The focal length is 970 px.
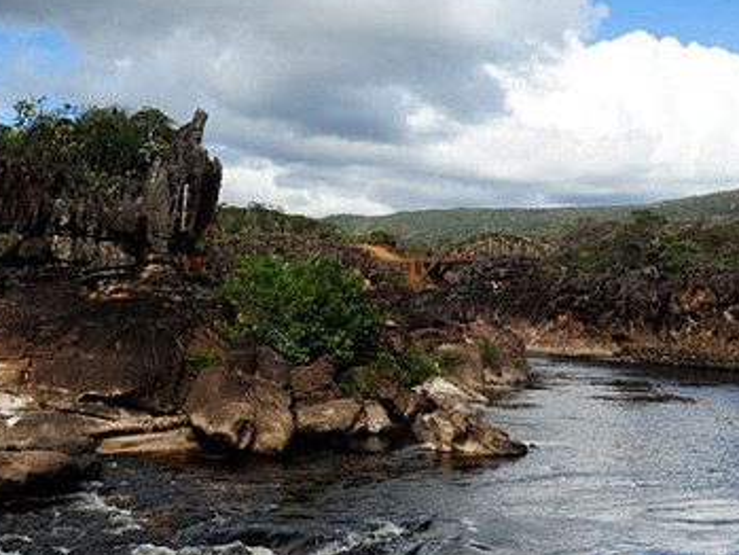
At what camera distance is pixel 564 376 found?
72640 mm

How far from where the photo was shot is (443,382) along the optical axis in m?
52.4

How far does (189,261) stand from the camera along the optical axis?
169ft

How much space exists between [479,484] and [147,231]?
82.8 feet

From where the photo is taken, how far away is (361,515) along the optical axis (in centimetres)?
2635

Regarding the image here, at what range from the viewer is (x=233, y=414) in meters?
33.5

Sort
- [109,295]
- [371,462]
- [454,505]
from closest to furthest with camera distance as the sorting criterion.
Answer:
[454,505] → [371,462] → [109,295]

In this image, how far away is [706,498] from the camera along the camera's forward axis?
29.4m

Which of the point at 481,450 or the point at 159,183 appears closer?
the point at 481,450

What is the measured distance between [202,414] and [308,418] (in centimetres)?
407

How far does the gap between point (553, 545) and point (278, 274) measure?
2126 cm

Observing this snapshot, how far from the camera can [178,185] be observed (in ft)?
165

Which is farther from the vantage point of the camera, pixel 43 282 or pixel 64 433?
pixel 43 282

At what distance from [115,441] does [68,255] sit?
52.8 ft

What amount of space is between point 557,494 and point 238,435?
1091 centimetres

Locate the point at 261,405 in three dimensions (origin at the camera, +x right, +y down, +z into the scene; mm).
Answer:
(-3692, 4427, 34262)

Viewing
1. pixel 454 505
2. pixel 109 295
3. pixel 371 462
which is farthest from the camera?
pixel 109 295

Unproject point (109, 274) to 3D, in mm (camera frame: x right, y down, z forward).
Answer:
(-12171, -168, 47177)

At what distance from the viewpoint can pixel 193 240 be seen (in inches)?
2040

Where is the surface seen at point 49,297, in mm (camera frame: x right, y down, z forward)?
(-13383, 829, 42518)

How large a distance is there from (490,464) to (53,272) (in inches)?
934

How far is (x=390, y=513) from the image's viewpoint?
26.6m

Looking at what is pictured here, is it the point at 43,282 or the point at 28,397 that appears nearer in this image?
the point at 28,397
